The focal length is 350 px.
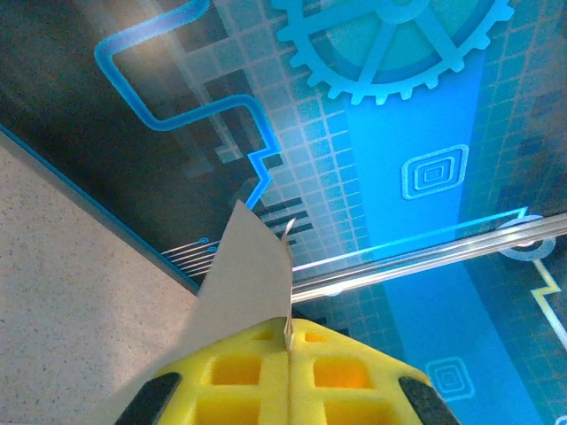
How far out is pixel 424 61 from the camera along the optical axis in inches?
17.45

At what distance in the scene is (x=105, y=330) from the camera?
0.476 meters

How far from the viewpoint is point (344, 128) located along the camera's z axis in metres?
0.513

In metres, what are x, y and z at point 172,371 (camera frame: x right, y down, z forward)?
(-0.021, 0.031, 0.066)

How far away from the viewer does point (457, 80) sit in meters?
0.471

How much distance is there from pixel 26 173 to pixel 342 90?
16.34 inches

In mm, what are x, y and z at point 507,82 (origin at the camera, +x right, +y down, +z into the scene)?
(318, -184, 485)

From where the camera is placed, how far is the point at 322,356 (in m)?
0.071

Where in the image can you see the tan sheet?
(248, 282)

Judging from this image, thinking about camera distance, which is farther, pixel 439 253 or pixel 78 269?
pixel 439 253

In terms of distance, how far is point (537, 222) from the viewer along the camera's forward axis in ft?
2.535

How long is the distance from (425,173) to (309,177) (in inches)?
8.37

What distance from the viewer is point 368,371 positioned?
6.7 centimetres

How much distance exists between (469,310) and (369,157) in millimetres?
437

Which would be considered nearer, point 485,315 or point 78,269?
point 78,269

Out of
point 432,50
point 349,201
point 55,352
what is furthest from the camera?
point 349,201

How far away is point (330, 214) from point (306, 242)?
9.7 cm

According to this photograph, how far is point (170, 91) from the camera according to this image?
426mm
